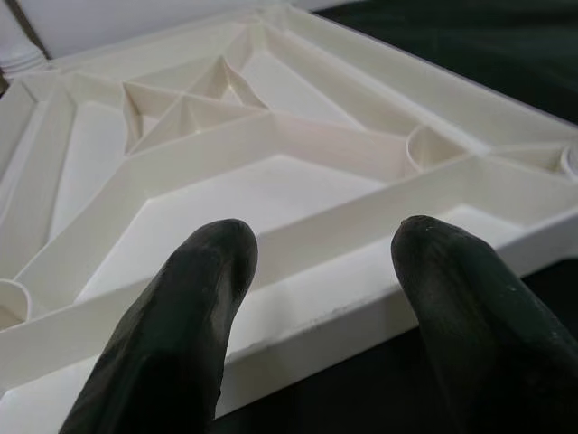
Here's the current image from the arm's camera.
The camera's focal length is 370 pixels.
The spot at pixel x=107, y=276 is further than the spot at pixel x=279, y=315 by how much? Reply in plain English. Answer: It's 36 millimetres deeper.
What is the range offset of the spot at pixel x=332, y=39 behind the spot at pixel x=331, y=375? Reply in plain English. Answer: About 255 millimetres.
Is it the spot at pixel x=101, y=194 or the spot at pixel x=444, y=118 that's closer to the camera? Reply in plain English. Answer: I'd say the spot at pixel x=101, y=194.
please estimate depth for the spot at pixel x=284, y=52
Reply in plain English. Answer: The spot at pixel x=284, y=52 sits about 401 millimetres away.
